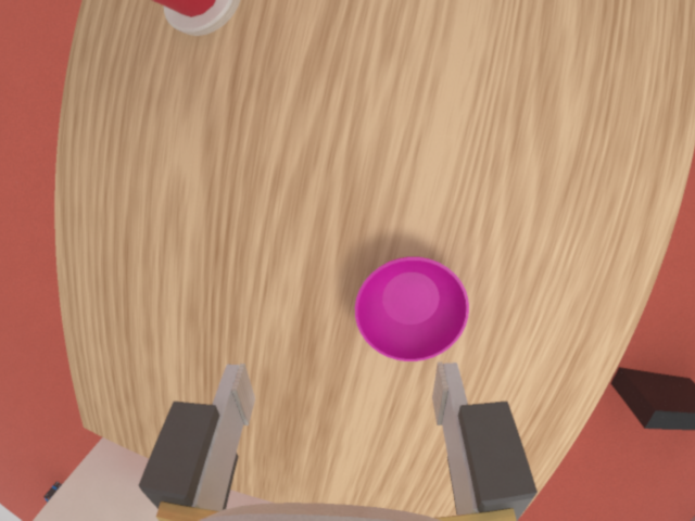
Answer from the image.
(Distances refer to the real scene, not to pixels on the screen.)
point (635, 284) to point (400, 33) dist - 39.9 centimeters
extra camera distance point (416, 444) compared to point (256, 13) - 13.5 centimeters
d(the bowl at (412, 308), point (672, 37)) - 46.6 centimeters
